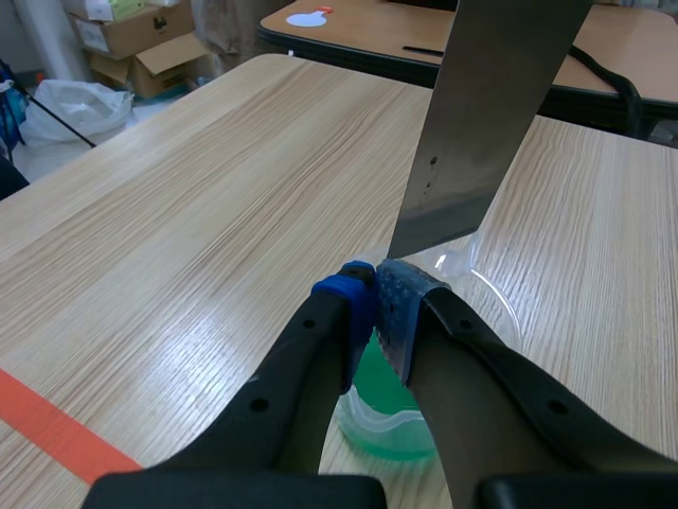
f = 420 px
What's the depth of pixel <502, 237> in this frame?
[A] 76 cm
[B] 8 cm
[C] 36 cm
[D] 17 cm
[C]
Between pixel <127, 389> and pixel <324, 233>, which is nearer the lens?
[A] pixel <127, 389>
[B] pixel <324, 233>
[A]
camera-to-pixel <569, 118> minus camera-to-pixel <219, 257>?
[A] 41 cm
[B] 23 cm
[B]
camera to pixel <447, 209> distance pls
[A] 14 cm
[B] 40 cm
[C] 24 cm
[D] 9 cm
[A]
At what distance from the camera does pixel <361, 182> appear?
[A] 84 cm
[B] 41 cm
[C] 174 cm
[B]
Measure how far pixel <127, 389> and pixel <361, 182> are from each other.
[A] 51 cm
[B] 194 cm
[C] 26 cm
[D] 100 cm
[C]
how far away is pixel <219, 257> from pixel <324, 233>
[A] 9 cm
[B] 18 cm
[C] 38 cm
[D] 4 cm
[A]
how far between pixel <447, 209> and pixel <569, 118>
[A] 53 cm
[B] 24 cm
[A]
